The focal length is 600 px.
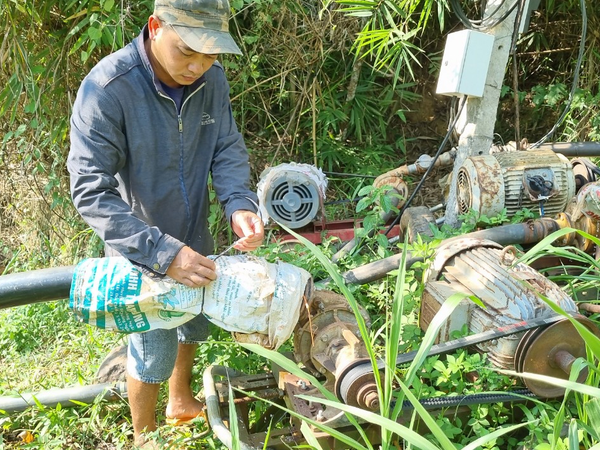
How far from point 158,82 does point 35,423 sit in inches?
66.3

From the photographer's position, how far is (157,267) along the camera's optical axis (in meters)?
2.04

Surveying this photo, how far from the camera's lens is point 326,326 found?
88.4 inches

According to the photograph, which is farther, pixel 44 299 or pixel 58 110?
pixel 58 110

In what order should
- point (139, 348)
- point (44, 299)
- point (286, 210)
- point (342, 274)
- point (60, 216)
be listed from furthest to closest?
point (60, 216), point (286, 210), point (342, 274), point (139, 348), point (44, 299)

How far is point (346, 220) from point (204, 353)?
175cm

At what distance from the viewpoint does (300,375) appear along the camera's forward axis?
5.12ft

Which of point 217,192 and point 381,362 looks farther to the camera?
point 217,192

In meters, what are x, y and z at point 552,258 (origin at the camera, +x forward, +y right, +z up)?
(3.10, 1.31, -0.17)

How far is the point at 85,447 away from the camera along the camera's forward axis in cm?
264

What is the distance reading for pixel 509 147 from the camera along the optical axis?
4307mm

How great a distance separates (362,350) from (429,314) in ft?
1.59

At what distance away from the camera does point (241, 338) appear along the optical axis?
2.22 metres

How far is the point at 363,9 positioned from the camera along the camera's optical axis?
15.5 ft

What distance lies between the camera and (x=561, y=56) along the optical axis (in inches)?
241

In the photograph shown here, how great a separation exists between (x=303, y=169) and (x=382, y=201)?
92 cm

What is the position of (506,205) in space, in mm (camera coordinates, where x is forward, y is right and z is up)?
(3350, 1153, 111)

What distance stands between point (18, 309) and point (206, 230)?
2014 millimetres

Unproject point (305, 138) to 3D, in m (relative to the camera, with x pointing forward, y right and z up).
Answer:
(5.44, 0.05, 0.77)

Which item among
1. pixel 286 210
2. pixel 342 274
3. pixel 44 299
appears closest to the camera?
pixel 44 299

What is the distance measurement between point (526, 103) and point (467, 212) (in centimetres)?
326

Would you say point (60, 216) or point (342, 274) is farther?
point (60, 216)

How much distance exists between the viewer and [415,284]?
9.10 ft
